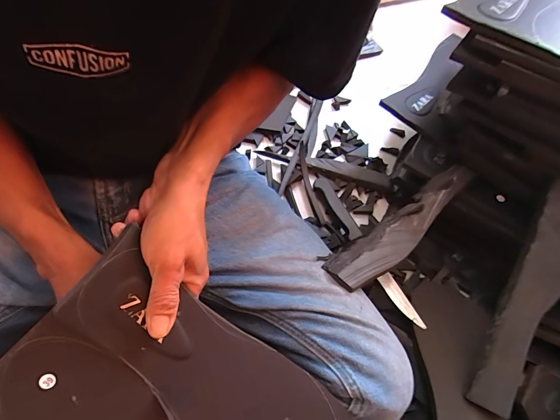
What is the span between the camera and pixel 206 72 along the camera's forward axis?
12.84 inches

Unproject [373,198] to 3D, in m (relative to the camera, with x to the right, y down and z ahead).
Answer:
(0.154, -0.020, 0.585)

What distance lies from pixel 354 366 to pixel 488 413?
17.9 centimetres

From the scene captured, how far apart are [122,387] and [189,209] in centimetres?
14.5

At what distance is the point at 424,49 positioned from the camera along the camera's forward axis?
107.4cm

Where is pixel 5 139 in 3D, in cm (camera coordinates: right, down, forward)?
(-23.2, -5.9, 27.3)

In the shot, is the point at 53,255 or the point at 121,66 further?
the point at 53,255

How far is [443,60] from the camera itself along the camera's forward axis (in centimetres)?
60.8

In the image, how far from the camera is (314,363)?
32.9cm

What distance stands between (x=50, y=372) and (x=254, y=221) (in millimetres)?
232

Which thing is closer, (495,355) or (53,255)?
(53,255)

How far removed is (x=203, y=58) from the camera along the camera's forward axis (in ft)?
1.059

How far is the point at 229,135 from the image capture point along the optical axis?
12.10 inches

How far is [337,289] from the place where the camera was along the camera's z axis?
36.5cm

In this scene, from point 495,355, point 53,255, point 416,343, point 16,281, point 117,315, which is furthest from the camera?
point 416,343

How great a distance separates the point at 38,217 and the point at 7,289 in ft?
0.317

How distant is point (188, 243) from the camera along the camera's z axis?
0.839ft

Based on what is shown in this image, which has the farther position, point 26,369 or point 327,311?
point 327,311

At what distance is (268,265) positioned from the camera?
0.365 m

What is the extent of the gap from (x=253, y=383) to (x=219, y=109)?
24.2 cm

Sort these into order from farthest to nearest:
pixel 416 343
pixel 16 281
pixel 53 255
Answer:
pixel 416 343 → pixel 16 281 → pixel 53 255

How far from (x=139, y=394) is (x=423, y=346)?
0.341 m

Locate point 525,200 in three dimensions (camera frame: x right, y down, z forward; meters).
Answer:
(0.299, -0.012, 0.445)
